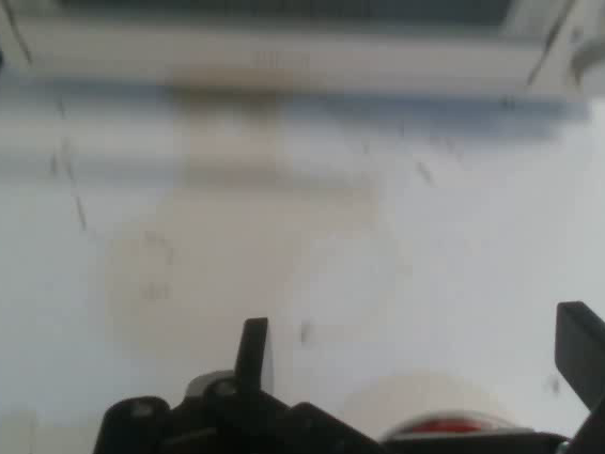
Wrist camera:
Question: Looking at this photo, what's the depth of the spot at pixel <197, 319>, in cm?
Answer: approx. 45.7 centimetres

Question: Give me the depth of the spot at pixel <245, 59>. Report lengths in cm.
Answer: approx. 48.3 centimetres

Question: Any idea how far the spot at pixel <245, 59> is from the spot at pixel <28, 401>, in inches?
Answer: approx. 11.1 inches

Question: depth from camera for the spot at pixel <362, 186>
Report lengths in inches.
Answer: approx. 20.2 inches

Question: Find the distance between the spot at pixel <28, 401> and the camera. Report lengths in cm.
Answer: approx. 42.6 centimetres

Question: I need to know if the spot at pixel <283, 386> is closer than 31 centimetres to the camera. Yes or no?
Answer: no

